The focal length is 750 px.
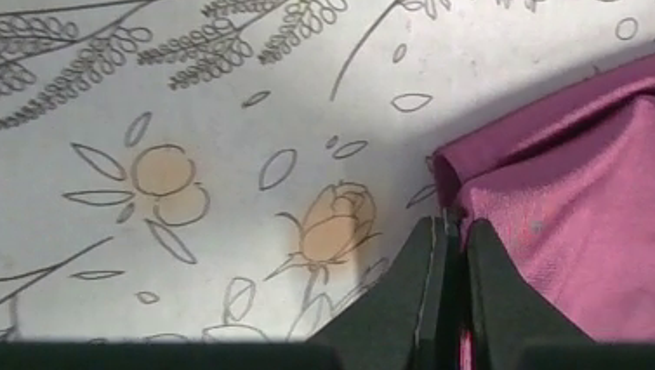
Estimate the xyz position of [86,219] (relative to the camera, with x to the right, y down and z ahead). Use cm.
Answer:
(-4.1, 0.6, 14.2)

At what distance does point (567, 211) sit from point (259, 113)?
0.080 m

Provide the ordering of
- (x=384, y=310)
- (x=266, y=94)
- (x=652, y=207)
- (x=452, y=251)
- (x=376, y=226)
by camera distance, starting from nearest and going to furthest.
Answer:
(x=384, y=310), (x=452, y=251), (x=266, y=94), (x=376, y=226), (x=652, y=207)

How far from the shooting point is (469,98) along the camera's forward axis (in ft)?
0.529

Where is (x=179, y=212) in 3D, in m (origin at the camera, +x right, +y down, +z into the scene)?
(-0.027, 0.005, 0.148)

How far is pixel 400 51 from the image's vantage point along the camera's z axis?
0.493ft

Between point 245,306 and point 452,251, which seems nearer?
point 452,251

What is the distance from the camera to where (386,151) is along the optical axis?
0.159 metres

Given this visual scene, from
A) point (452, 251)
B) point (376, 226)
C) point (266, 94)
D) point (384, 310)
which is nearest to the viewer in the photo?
point (384, 310)

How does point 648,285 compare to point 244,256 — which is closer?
point 244,256

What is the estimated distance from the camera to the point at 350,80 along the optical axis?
0.149 m

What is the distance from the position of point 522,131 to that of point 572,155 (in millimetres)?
15

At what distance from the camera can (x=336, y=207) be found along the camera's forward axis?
160 mm

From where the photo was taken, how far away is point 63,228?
141 mm

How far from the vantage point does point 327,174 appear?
156 mm

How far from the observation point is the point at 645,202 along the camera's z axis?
0.188 metres

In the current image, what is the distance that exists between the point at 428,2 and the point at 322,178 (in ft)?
0.137

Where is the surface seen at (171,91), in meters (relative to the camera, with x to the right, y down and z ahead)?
(-0.027, -0.017, 0.137)

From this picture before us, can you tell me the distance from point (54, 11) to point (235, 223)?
5.1cm

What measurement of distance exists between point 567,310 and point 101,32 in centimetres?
13.4

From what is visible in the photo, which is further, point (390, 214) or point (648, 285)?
point (648, 285)

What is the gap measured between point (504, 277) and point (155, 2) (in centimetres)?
7.3

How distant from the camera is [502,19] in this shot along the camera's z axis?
0.511 feet
